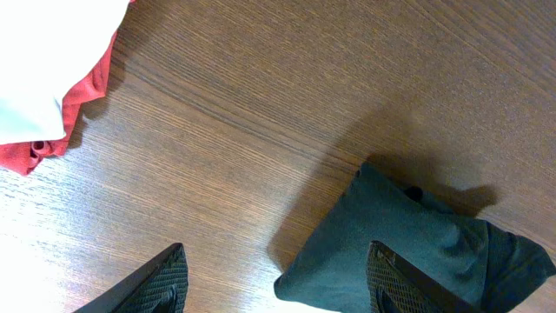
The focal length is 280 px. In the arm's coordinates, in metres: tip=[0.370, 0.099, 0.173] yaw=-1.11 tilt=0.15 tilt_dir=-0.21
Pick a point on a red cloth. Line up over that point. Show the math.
Red cloth: pixel (22, 156)
Spot straight below the gripper: (259, 128)
Error right in the picture ≈ -0.193 m
Error up in the picture ≈ -0.014 m
Picture right, in the arm's axes = (cos(yaw), sin(yaw)) = (cos(-1.11), sin(-1.11)) = (0.445, -0.896)
Picture up, in the arm's axes = (-sin(yaw), cos(yaw)) = (0.896, 0.445)
Move = error right · picture right + error up · picture up = -0.193 · (0.445, -0.896) + (-0.014) · (0.896, 0.445) = (-0.098, 0.167) m
Goal = tip + move = (0.370, 0.099) + (-0.098, 0.167) = (0.272, 0.266) m
Distance to move = √((-0.098)² + 0.167²) = 0.194 m
Lined up before the move (within 0.02 m)? 0.194 ≥ 0.02, so no
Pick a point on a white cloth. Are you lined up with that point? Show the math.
White cloth: pixel (56, 31)
Spot straight below the gripper: (259, 128)
Error right in the picture ≈ -0.139 m
Error up in the picture ≈ 0.079 m
Picture right, in the arm's axes = (cos(yaw), sin(yaw)) = (cos(-1.11), sin(-1.11)) = (0.445, -0.896)
Picture up, in the arm's axes = (-sin(yaw), cos(yaw)) = (0.896, 0.445)
Move = error right · picture right + error up · picture up = -0.139 · (0.445, -0.896) + 0.079 · (0.896, 0.445) = (0.009, 0.160) m
Goal = tip + move = (0.370, 0.099) + (0.009, 0.160) = (0.379, 0.259) m
Distance to move = √(0.009² + 0.160²) = 0.160 m
Lined up (within 0.02 m)? 0.160 ≥ 0.02, so no
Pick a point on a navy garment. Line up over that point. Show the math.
Navy garment: pixel (485, 262)
Spot straight below the gripper: (259, 128)
Error right in the picture ≈ 0.234 m
Error up in the picture ≈ -0.134 m
Picture right, in the arm's axes = (cos(yaw), sin(yaw)) = (cos(-1.11), sin(-1.11)) = (0.445, -0.896)
Picture up, in the arm's axes = (-sin(yaw), cos(yaw)) = (0.896, 0.445)
Move = error right · picture right + error up · picture up = 0.234 · (0.445, -0.896) + (-0.134) · (0.896, 0.445) = (-0.016, -0.269) m
Goal = tip + move = (0.370, 0.099) + (-0.016, -0.269) = (0.354, -0.170) m
Distance to move = √((-0.016)² + (-0.269)²) = 0.269 m
Lined up before the move (within 0.02 m)? 0.269 ≥ 0.02, so no
